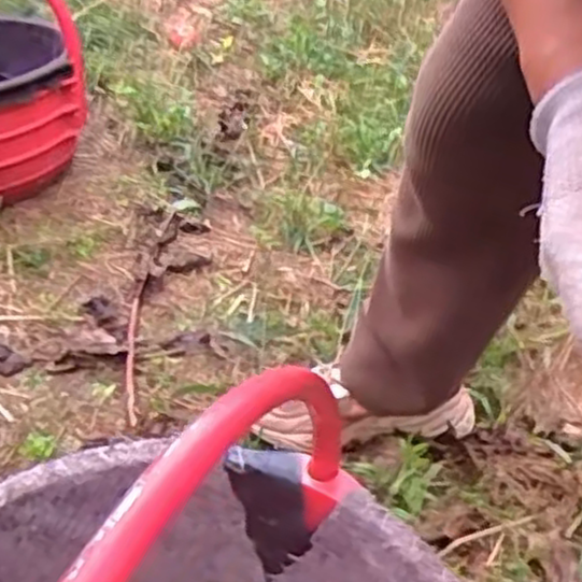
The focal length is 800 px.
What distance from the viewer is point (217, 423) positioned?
344mm

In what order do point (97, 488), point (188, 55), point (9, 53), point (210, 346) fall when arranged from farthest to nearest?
point (188, 55), point (9, 53), point (210, 346), point (97, 488)

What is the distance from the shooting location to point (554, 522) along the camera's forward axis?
782mm

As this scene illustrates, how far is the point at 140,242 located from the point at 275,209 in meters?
0.22

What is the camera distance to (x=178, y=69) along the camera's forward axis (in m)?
1.60

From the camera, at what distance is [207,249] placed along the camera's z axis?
44.42 inches

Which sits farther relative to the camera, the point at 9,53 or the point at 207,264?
the point at 9,53

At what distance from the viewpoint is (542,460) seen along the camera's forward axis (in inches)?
33.49

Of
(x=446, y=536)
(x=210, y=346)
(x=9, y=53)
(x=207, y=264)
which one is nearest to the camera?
(x=446, y=536)

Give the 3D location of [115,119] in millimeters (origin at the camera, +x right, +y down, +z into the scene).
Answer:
(-320, -315, 1454)

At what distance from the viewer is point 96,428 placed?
834 millimetres

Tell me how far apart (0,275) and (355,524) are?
27.06 inches

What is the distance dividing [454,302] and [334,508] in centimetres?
19.8

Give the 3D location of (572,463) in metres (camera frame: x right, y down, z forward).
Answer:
(0.300, 0.181, 0.847)

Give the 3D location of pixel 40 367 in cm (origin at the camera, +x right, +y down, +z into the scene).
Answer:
(-28.4, 8.5, 92.1)

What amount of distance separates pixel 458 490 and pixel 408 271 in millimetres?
256

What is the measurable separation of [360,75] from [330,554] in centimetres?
117.2

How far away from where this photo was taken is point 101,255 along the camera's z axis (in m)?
1.09

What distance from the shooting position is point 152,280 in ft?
3.43

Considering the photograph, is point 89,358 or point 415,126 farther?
point 89,358

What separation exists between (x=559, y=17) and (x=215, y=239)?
88.4 cm

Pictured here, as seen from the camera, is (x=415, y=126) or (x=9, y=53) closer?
(x=415, y=126)

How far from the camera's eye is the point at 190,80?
1587 mm
